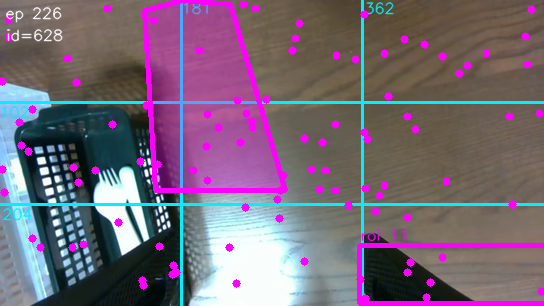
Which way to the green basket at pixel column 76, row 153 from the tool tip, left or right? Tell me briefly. I'd say left.
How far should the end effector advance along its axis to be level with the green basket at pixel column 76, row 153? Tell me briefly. Approximately 10.0 inches.
